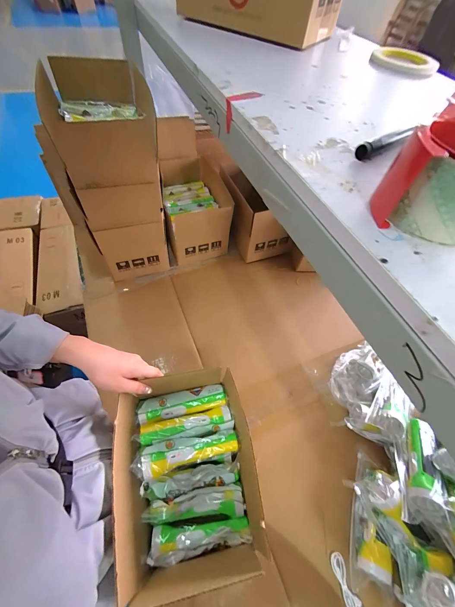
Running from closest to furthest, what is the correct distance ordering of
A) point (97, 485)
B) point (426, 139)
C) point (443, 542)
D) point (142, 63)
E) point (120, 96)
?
point (426, 139) < point (97, 485) < point (443, 542) < point (120, 96) < point (142, 63)

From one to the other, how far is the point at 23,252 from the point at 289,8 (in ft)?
4.885

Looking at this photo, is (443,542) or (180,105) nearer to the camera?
(443,542)

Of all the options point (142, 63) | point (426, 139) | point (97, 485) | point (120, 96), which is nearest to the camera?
point (426, 139)

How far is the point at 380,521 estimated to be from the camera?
0.468m

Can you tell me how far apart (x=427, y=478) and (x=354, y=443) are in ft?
0.450

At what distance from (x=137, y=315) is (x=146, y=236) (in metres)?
0.222

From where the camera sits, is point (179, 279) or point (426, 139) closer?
point (426, 139)

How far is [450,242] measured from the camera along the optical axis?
7.46 inches

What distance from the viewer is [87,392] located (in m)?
0.475

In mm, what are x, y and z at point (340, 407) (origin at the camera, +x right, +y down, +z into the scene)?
(266, 246, 606)

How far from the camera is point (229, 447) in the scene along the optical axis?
46.2 centimetres

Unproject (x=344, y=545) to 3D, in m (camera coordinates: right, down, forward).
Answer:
(0.220, 0.456, 0.484)

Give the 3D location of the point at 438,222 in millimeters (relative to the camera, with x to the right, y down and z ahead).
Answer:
(149, -57, 181)

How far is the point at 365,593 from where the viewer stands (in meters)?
0.449

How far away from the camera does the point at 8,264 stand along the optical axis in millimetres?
1318

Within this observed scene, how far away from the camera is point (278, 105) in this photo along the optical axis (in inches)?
12.73

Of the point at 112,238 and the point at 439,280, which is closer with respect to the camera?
the point at 439,280

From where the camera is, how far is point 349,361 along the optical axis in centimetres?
66.4

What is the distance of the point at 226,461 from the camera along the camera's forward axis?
50.2 cm

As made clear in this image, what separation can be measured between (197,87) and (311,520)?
31.07 inches

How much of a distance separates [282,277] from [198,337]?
329 millimetres

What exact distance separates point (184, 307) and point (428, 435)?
648 mm
